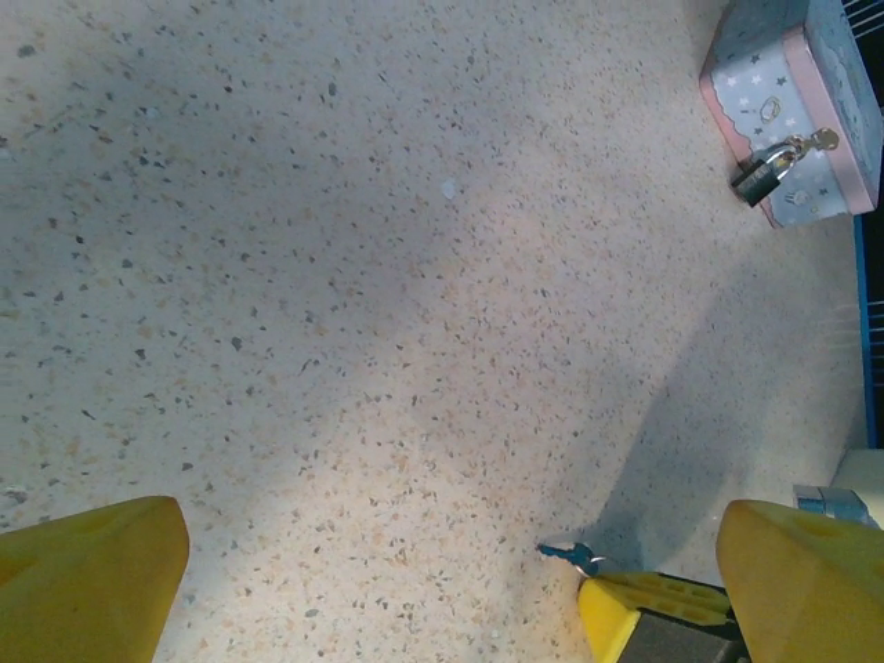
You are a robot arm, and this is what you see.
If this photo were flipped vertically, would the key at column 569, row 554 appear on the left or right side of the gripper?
right
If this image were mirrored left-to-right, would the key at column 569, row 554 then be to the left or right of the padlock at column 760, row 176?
right
